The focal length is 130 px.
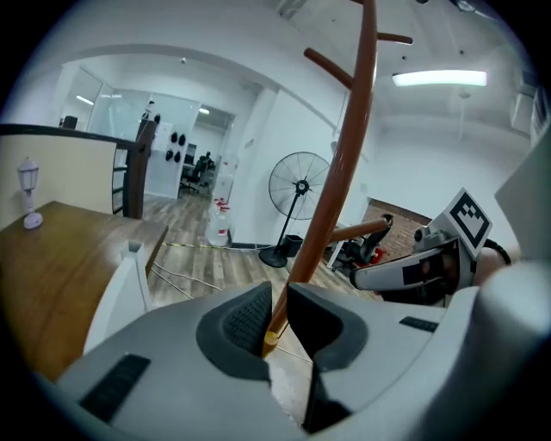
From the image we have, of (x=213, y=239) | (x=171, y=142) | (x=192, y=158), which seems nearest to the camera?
(x=213, y=239)

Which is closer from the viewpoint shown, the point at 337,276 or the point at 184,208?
the point at 337,276

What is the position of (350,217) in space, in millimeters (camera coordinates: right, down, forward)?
(1704, -34, 2759)

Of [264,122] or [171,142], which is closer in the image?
[264,122]

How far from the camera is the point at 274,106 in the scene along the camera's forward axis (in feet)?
4.145

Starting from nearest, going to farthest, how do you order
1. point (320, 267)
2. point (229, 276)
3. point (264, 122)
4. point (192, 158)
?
point (229, 276)
point (264, 122)
point (320, 267)
point (192, 158)

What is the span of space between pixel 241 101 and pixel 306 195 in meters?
3.023

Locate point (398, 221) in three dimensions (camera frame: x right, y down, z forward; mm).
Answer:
(2398, 56, 2019)

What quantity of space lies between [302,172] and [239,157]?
148.0 centimetres

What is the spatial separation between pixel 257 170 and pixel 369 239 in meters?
1.873

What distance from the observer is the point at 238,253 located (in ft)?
5.466

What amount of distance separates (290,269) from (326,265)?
0.743 m

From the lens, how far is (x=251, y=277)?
132.4 cm

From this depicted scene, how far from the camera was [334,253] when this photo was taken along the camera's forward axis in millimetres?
1986

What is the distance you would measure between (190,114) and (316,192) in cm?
328.5

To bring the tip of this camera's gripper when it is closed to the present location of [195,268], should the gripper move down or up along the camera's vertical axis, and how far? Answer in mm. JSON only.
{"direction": "down", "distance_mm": 447}

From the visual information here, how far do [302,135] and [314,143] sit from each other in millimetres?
234

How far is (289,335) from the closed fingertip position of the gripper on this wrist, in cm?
113.2

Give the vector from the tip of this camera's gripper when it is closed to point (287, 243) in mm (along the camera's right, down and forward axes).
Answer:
(146, 309, 1796)

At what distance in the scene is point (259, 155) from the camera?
1436 mm

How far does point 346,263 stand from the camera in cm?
210.0

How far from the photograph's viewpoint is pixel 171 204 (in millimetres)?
2350

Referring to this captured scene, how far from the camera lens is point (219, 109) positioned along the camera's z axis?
238.7cm

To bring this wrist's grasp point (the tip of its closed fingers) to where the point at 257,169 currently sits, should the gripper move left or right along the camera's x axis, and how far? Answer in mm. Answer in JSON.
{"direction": "left", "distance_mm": 235}

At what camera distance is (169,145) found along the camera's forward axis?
2.229 meters

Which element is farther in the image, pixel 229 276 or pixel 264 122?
pixel 264 122

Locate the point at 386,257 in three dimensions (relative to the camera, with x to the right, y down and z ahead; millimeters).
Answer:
(2209, 767, 2094)
